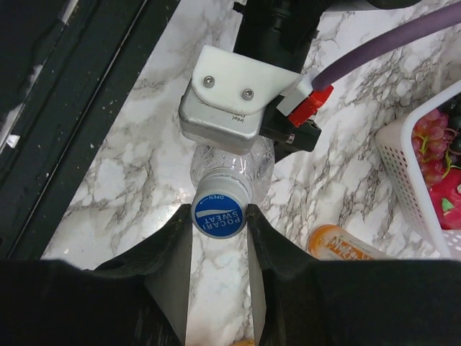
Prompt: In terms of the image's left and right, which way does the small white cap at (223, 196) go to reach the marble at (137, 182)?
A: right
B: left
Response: B

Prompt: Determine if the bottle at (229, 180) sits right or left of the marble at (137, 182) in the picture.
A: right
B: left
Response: A

